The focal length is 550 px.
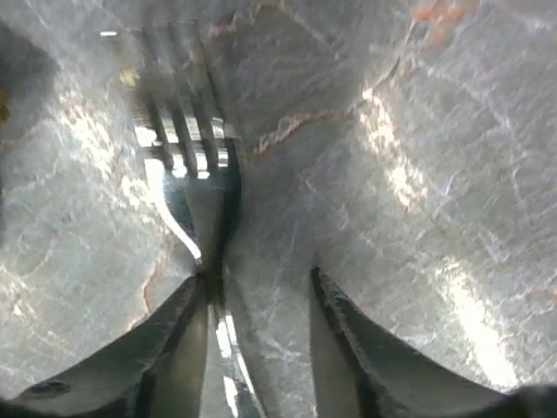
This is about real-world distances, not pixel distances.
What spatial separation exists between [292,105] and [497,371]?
107 millimetres

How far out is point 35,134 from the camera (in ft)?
0.423

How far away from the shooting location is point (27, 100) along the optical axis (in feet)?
0.410

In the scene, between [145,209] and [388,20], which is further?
[145,209]

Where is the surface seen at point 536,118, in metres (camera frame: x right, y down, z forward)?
(0.060, -0.021, 0.129)

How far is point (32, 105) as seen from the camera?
4.95 inches

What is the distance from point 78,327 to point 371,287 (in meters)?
0.086

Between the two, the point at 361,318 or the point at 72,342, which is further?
the point at 72,342

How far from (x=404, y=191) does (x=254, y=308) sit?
54 mm

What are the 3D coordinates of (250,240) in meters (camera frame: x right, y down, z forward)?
(-0.007, 0.008, 0.144)

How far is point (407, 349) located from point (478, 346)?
0.081 m

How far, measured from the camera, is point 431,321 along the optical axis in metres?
0.159

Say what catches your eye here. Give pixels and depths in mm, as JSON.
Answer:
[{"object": "silvery fork", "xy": [196, 178], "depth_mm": 134}]

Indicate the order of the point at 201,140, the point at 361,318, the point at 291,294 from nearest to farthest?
the point at 361,318 → the point at 201,140 → the point at 291,294

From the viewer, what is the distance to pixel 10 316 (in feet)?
0.511

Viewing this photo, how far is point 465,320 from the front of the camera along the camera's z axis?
0.520 ft

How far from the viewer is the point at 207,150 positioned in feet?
0.429

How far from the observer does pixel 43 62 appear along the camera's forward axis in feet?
0.397
